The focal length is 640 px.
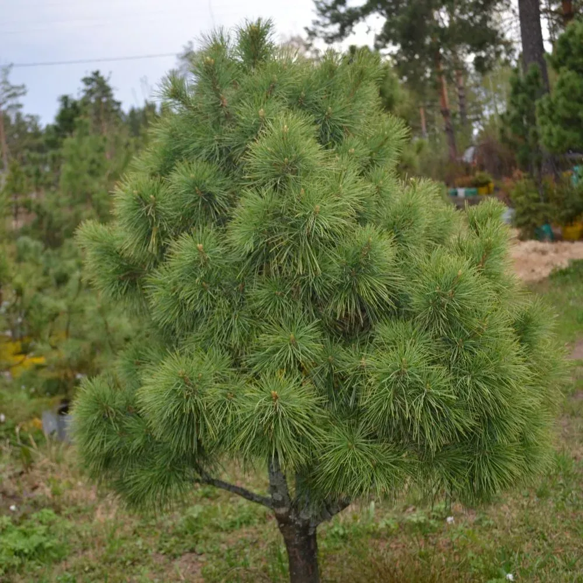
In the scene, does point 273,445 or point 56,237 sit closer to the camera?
point 273,445

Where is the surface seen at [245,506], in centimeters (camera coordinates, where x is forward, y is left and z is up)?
(428, 31, -144)

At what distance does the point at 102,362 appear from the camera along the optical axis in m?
5.67

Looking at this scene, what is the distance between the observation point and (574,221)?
33.4 ft

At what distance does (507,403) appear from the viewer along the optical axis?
201 centimetres

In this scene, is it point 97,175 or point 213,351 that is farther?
point 97,175

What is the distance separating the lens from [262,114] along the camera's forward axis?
220 centimetres

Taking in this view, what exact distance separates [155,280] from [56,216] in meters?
7.37

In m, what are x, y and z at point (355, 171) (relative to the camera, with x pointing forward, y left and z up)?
(2.25, -0.22, 0.42)

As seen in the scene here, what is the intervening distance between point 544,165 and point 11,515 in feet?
31.9

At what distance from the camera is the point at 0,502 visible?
4445mm

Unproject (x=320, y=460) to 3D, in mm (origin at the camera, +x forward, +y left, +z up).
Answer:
(2023, -93, -536)

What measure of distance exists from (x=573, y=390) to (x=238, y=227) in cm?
387

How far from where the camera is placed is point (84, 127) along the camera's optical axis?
9.73 metres

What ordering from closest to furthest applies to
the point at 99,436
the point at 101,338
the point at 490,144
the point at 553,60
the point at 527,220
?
1. the point at 99,436
2. the point at 101,338
3. the point at 553,60
4. the point at 527,220
5. the point at 490,144

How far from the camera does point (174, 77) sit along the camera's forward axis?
2422 millimetres

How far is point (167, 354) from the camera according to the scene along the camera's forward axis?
2.38m

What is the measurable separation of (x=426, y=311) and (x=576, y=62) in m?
7.38

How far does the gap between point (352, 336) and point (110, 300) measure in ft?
3.30

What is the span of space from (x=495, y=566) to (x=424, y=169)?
14397 millimetres

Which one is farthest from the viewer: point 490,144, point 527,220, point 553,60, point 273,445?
point 490,144

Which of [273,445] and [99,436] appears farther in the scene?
[99,436]

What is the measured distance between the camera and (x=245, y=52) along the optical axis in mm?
2439
